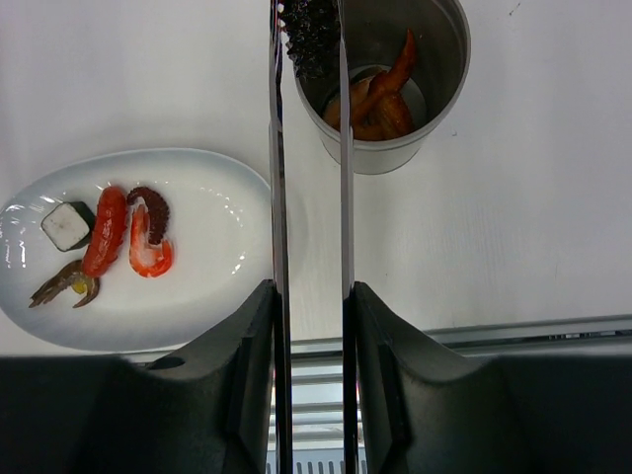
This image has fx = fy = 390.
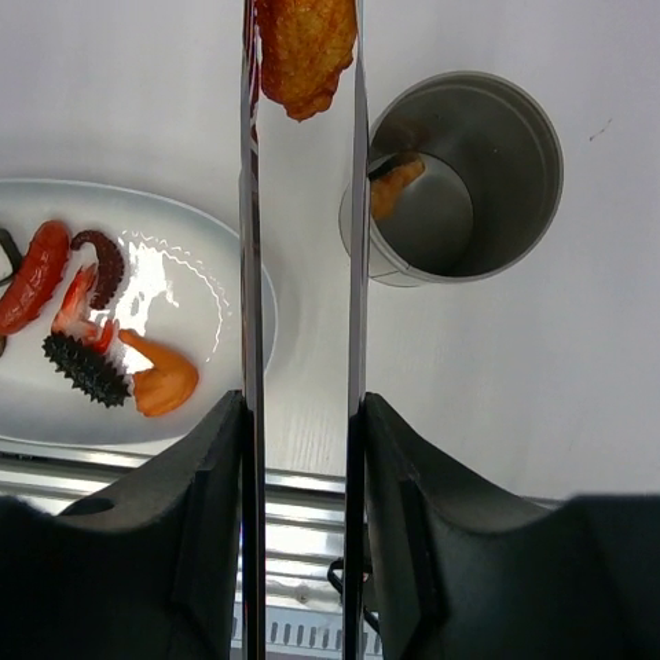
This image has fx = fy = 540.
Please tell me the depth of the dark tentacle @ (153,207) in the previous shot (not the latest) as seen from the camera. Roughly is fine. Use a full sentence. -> Looking through the camera, the dark tentacle @ (153,207) in the previous shot (not the latest) is about 0.38 m away.
